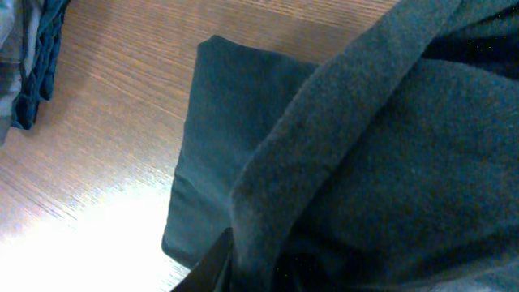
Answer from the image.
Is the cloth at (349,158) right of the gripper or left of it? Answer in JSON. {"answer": "right"}
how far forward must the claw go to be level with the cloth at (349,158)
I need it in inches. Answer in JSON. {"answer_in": 2.1}
